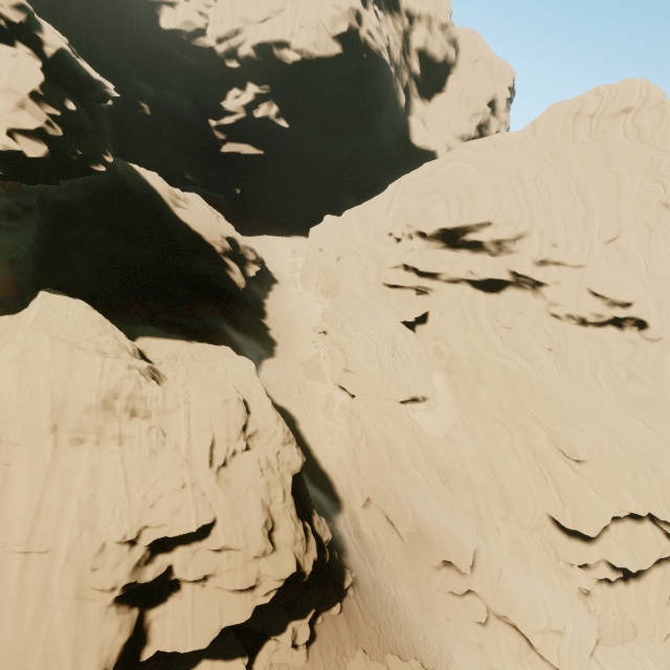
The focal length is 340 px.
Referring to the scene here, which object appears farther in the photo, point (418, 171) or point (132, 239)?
point (418, 171)

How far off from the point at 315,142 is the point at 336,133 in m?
4.53

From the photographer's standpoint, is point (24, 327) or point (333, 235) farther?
point (333, 235)

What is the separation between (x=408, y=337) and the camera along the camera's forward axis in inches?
1340

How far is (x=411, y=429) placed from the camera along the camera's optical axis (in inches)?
1090

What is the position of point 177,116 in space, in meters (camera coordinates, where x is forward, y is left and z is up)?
(49.44, 23.25, 32.21)

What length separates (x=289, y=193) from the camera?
6456 cm

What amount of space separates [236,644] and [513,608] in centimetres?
1870

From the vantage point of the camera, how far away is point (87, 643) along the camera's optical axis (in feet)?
36.2

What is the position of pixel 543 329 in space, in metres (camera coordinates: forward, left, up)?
(32.59, -20.32, 0.56)

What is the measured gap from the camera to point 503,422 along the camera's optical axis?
28.7 metres

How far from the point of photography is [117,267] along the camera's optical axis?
28312 millimetres

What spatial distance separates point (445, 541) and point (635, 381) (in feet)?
74.6

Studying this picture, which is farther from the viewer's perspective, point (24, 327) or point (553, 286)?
point (553, 286)

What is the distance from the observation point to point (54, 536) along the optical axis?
1152 centimetres

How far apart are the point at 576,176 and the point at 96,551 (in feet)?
147

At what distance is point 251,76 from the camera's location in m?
53.3

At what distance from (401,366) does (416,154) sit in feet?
225

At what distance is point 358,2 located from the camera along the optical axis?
2147 inches

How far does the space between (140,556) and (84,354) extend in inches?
338

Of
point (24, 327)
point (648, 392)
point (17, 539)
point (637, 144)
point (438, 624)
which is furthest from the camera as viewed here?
point (637, 144)

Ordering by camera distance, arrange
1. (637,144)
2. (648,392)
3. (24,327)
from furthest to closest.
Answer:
1. (637,144)
2. (648,392)
3. (24,327)

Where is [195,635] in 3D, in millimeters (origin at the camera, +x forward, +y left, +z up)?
(13109, 5469, -11778)
